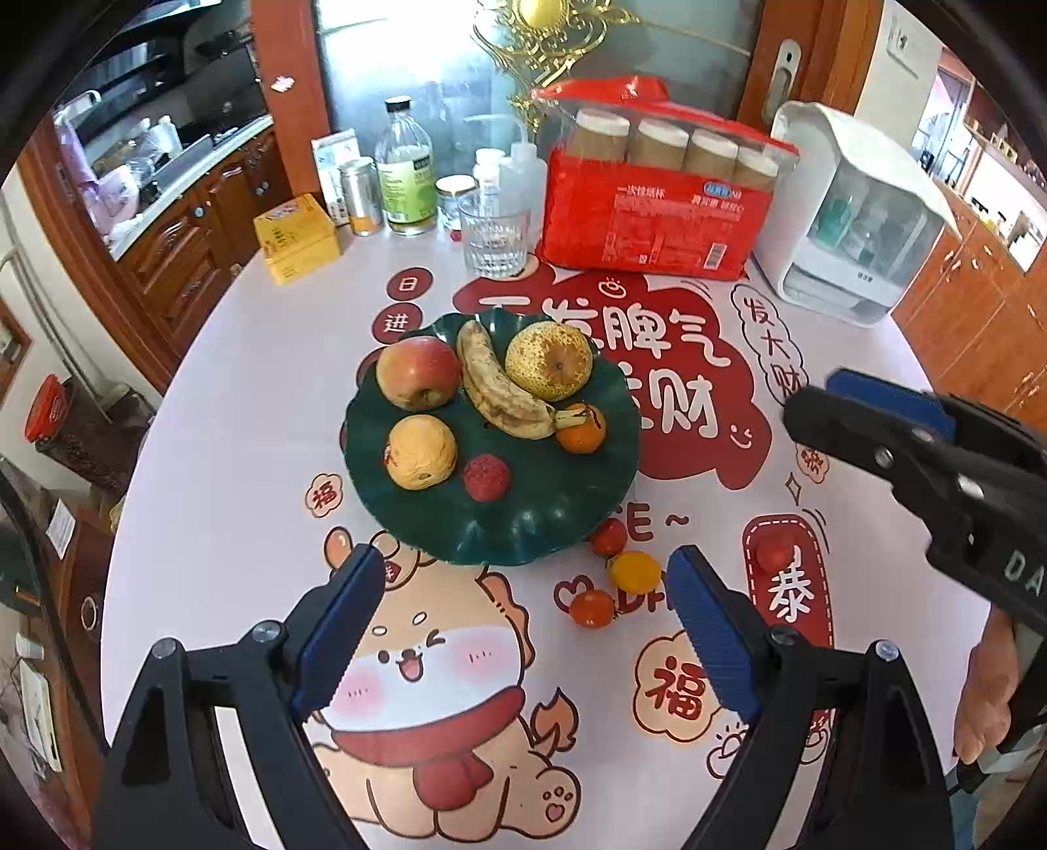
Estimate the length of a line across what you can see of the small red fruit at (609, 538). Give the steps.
Actual size ≈ 2.9 cm
Endpoints: (595, 553), (624, 524)
Size in the image = sqrt((624 - 595)^2 + (553 - 524)^2) = 41 px
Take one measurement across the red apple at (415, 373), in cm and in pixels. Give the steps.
Actual size ≈ 6.5 cm
Endpoints: (379, 386), (457, 360)
Size in the image = sqrt((457 - 379)^2 + (386 - 360)^2) = 82 px
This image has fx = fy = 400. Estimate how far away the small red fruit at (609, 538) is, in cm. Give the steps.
Depth = focal length * actual size / size in the image = 400 * 2.9 / 41 = 28.3 cm
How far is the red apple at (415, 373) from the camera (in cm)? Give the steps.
Depth = focal length * actual size / size in the image = 400 * 6.5 / 82 = 31.7 cm
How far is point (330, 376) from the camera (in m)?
0.365
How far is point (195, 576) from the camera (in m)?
0.258
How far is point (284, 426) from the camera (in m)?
0.336
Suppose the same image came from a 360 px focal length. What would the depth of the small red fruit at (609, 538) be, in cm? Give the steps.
Depth = focal length * actual size / size in the image = 360 * 2.9 / 41 = 25.5 cm
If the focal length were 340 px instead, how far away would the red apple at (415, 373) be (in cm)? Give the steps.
Depth = focal length * actual size / size in the image = 340 * 6.5 / 82 = 27.0 cm
